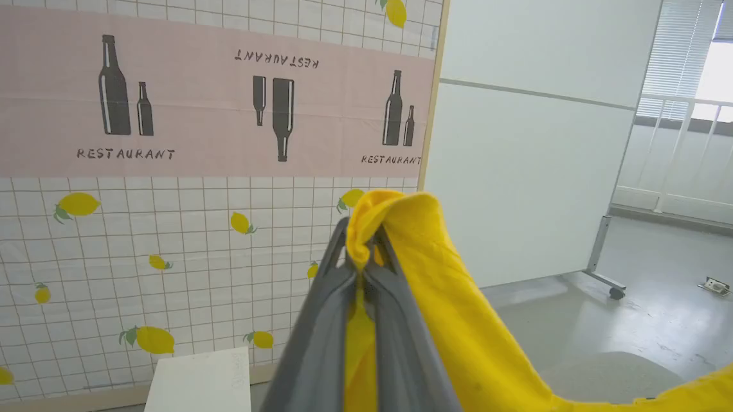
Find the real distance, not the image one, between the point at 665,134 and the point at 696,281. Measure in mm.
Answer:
Roughly 1634 millimetres.
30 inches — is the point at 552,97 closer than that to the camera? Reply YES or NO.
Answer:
NO.
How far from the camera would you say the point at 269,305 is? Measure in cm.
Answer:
The camera is 83.1 centimetres from the point at 269,305.
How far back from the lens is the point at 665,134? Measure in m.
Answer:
The camera is 2.776 metres from the point at 665,134.
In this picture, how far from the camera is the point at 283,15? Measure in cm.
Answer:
Maybe 63.5 centimetres.
